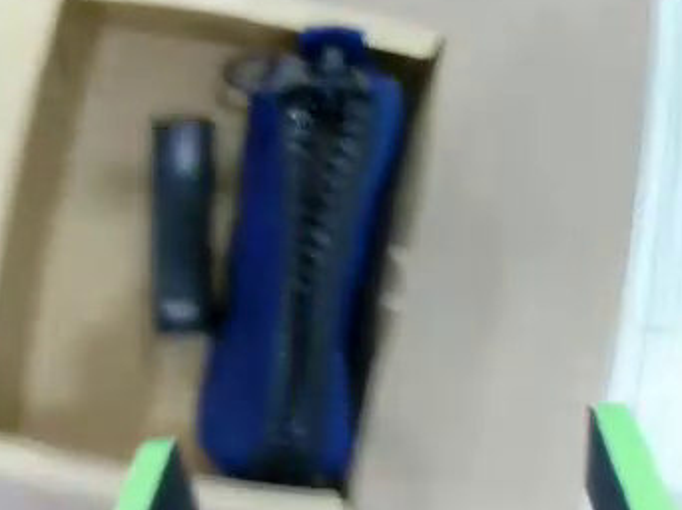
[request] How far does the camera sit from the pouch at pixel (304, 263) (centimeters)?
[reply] 29.7 cm
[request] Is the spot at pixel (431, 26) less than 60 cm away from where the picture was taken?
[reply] yes
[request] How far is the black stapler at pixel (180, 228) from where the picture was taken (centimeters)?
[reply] 35.0 cm
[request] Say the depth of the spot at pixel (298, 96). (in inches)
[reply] 11.6 in
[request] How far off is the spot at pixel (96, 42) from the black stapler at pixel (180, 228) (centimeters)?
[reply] 12.6 cm
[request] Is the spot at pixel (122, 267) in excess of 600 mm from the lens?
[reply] no
